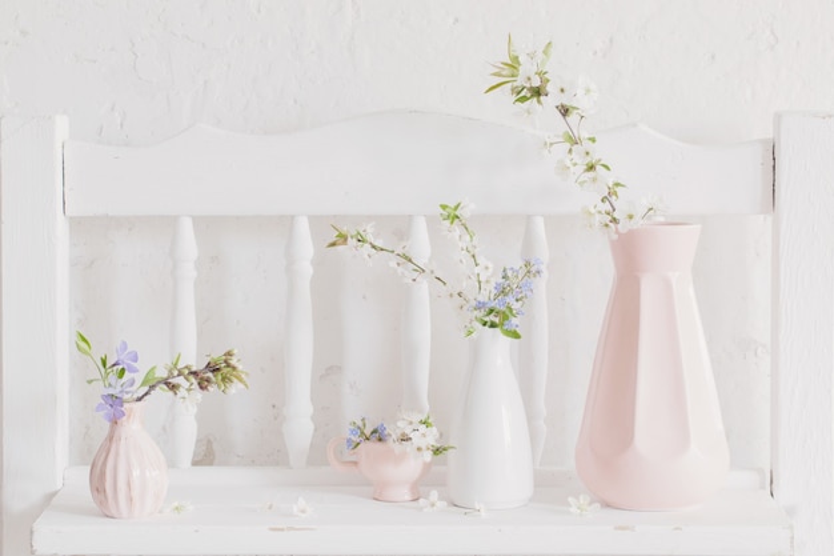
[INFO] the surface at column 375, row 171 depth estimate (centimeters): 177
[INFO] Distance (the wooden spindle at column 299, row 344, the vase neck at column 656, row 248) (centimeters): 37
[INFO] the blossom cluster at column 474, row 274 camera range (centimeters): 169
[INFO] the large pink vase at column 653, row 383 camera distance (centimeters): 167
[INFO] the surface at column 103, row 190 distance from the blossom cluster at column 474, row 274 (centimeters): 38
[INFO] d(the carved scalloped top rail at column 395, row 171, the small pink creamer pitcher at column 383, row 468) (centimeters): 30
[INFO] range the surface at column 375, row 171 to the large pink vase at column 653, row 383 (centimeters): 35
